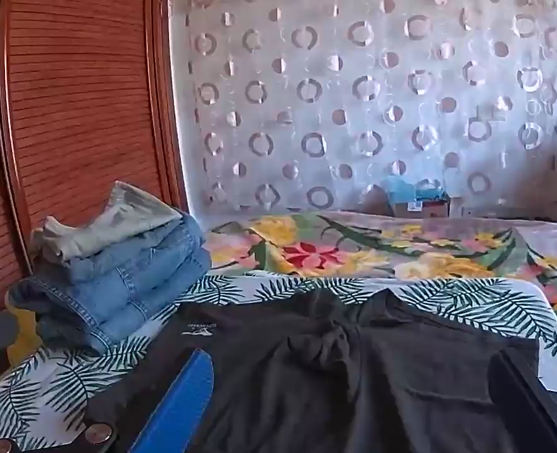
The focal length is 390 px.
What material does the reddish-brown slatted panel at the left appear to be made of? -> Wood
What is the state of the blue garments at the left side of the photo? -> Folded and stacked
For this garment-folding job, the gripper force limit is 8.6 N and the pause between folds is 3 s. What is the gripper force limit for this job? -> The gripper force limit is 8.6 N.
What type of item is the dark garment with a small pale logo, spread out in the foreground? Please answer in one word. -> Shirt
Based on this photo, what's the distance between the leaf-print sheet located at x=37, y=393 and point x=53, y=239? -> 0.17 metres.
Guess how far the leaf-print sheet located at x=37, y=393 is from the lens. -> 0.30 metres.
